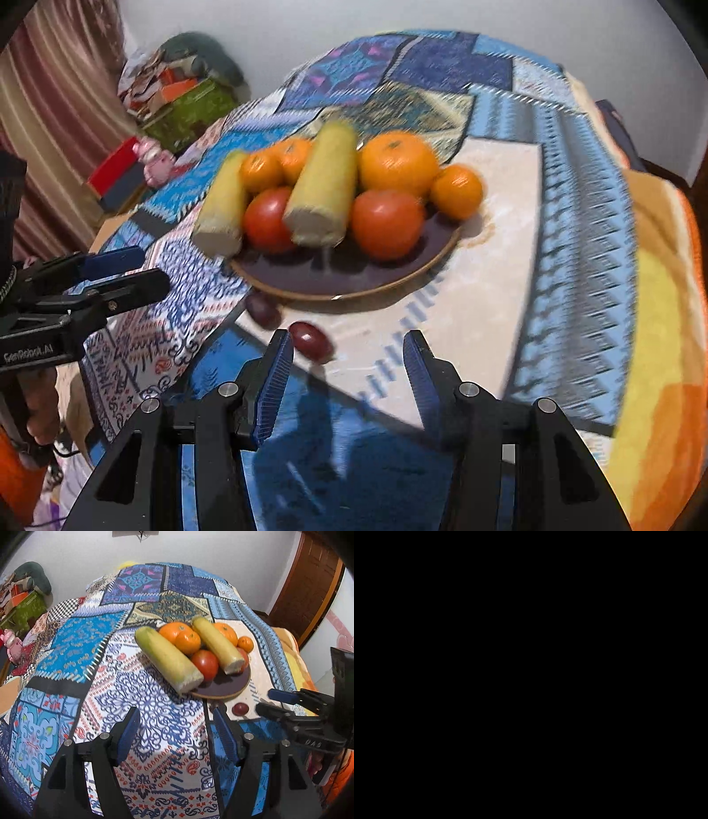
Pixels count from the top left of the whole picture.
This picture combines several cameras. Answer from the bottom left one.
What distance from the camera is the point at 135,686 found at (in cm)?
18.8

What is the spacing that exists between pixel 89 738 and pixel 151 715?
8.5 centimetres

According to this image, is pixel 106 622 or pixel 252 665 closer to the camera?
pixel 252 665

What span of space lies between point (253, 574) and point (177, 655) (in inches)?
75.48

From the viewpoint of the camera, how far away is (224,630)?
0.763 feet

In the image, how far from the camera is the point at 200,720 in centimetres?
16.5

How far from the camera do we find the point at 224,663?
6.95 inches

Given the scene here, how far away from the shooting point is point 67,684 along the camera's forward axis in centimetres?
16.0

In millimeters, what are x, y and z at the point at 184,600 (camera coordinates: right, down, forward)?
(21, -222, 369)

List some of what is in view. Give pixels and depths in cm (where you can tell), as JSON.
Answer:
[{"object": "patchwork cloth", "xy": [88, 655], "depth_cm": 20.7}, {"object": "wooden door", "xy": [307, 584]}, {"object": "dark round plate", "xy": [223, 686], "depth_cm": 20.6}]

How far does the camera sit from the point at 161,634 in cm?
20.6

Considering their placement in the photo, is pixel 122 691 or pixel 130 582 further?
pixel 130 582

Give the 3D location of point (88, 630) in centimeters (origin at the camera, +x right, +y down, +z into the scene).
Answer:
(-22.4, -10.8, 27.3)

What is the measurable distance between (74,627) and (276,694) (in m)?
0.515

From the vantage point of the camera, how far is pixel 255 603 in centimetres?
164.0

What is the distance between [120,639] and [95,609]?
0.238 m

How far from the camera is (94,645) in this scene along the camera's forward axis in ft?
0.734
